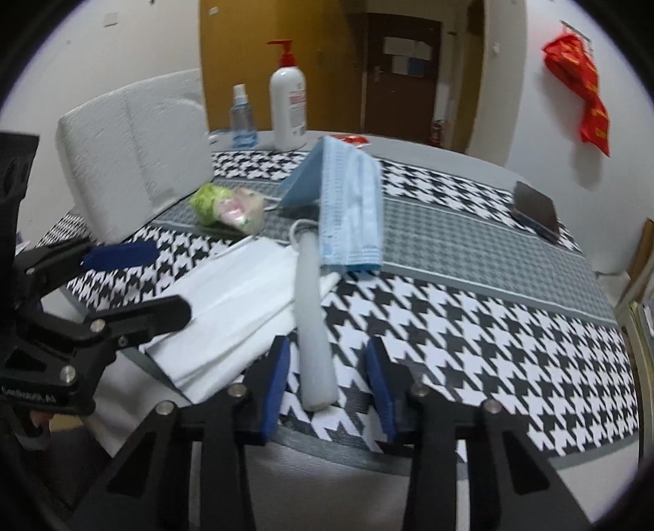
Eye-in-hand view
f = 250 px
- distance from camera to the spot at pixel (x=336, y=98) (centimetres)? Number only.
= 201.7
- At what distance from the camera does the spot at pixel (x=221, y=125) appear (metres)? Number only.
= 1.368
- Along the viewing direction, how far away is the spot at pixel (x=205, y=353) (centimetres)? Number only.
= 11.5
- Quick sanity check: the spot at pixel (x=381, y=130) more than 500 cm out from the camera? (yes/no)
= no
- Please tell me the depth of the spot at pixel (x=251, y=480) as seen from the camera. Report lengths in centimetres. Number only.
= 8.0
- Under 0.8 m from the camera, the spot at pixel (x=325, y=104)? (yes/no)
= no
